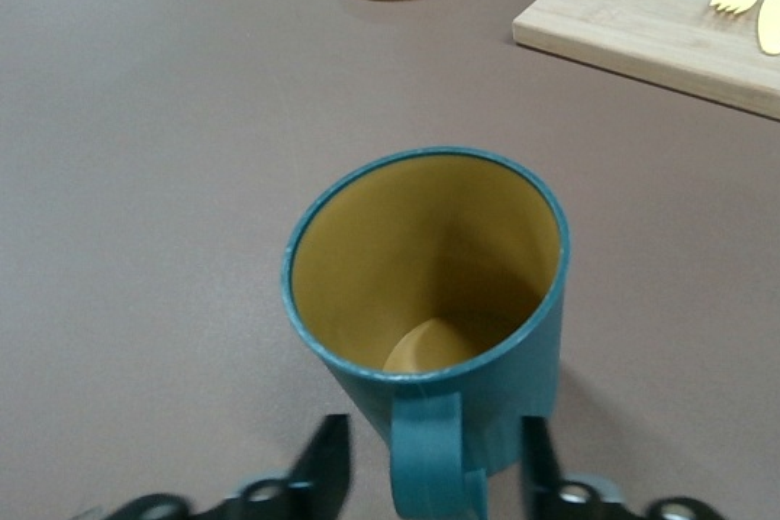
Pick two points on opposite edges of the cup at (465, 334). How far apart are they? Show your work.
True size ≈ 6.5 cm
Opposite edges: (353, 398), (565, 279)
Size in pixels = √((565 - 353)² + (398 - 279)²) = 243 px
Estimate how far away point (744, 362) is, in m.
0.23
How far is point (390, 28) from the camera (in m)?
0.43
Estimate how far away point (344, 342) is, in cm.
20.3
